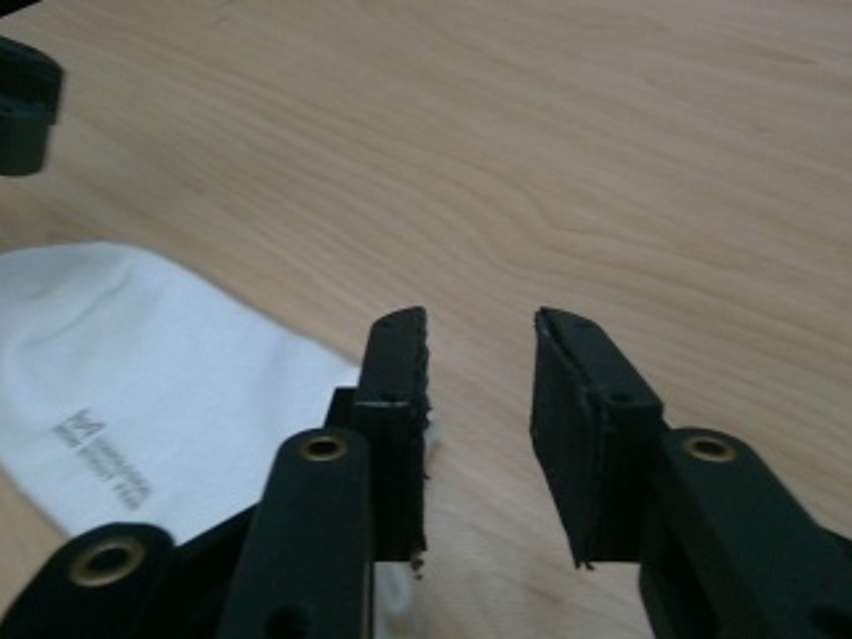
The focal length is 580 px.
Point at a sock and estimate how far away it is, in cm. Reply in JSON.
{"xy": [134, 360], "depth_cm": 19.0}
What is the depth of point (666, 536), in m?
0.07
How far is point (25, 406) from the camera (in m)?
0.18
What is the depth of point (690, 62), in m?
0.28
